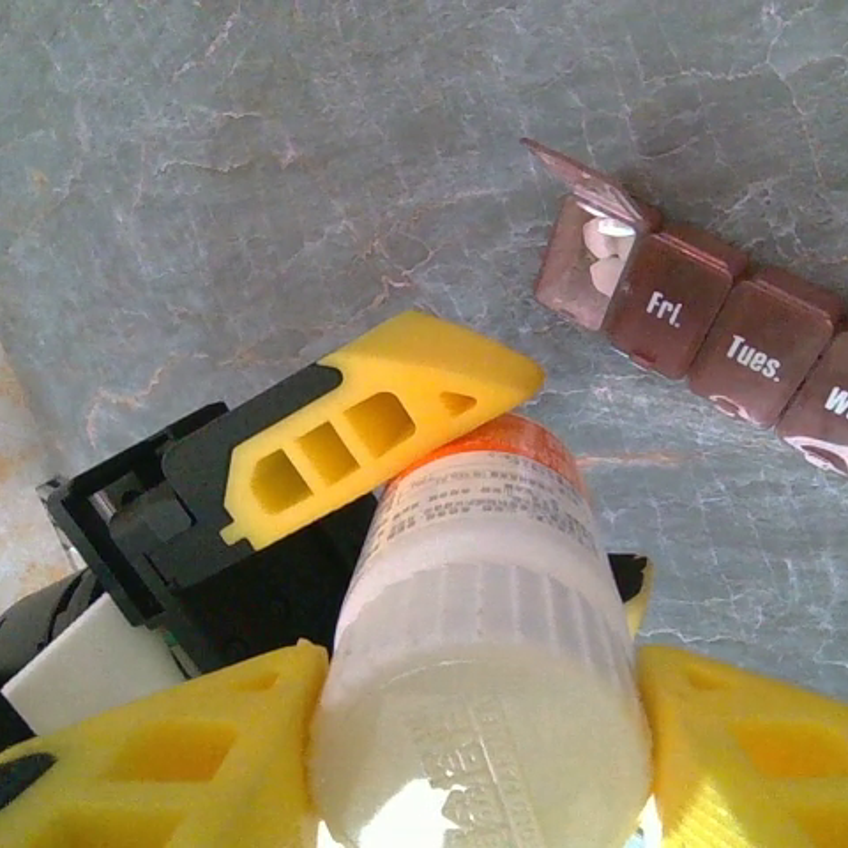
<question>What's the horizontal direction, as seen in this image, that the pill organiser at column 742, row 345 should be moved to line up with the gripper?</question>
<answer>Left</answer>
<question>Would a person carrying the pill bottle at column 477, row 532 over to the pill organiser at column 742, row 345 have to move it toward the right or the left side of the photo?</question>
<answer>Right</answer>
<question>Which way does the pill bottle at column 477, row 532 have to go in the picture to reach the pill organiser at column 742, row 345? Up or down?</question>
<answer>Up</answer>
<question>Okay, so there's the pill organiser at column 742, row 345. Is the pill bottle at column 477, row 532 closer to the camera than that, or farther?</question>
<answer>Closer</answer>
